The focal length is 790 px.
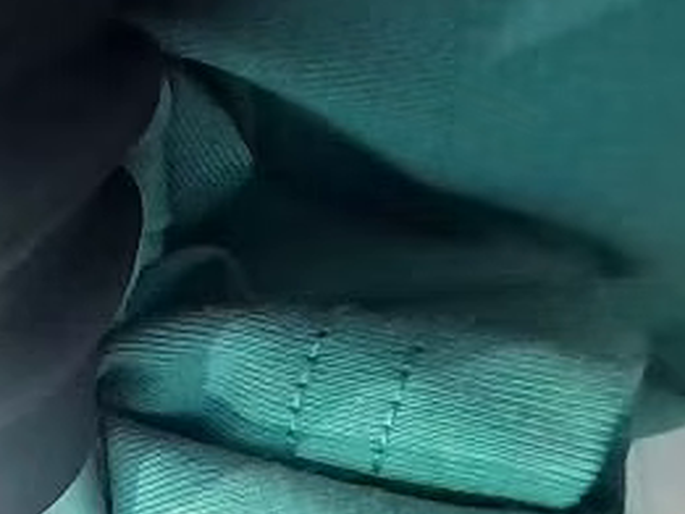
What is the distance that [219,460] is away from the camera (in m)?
0.067

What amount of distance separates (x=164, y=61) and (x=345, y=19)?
0.019m

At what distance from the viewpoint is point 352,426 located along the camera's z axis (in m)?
0.065

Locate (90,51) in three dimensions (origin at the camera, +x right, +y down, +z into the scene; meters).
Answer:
(-0.022, -0.019, 0.070)

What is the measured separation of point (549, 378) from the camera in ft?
0.235

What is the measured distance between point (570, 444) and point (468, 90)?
0.125ft

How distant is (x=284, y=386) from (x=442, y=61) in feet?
0.129

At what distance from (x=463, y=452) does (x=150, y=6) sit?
50mm

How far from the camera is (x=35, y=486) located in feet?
0.197

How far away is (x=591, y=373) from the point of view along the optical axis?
0.072 m

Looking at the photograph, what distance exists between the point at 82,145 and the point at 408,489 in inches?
1.56

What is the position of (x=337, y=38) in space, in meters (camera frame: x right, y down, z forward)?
(-0.001, -0.022, 0.083)

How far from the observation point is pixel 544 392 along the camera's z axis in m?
0.071

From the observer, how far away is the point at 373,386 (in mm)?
65

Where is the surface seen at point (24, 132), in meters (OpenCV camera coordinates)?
(-0.025, -0.010, 0.061)

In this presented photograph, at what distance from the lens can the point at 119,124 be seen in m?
0.069

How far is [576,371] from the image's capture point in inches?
2.82
